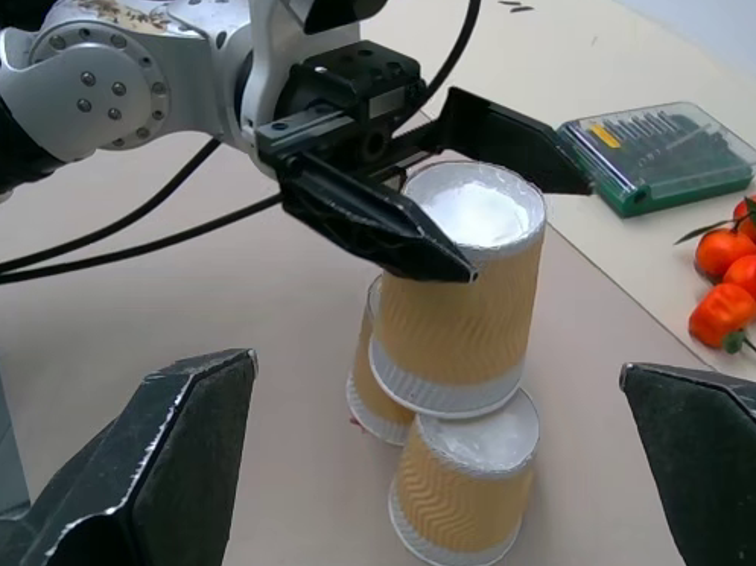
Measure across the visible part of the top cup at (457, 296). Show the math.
Actual size ≈ 10.9 cm
Endpoints: (434, 416), (484, 165)
Apparent size = √((484 - 434)² + (416 - 165)²) = 256 px
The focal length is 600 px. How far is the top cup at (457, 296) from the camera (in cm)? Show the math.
Distance = focal length · actual size / apparent size = 600 · 10.9 / 256 = 25.5 cm
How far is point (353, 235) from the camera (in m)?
0.20
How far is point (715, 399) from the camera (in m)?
0.08
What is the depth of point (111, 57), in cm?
23.8
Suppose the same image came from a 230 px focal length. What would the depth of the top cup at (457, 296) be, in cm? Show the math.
Distance = focal length · actual size / apparent size = 230 · 10.9 / 256 = 9.8 cm
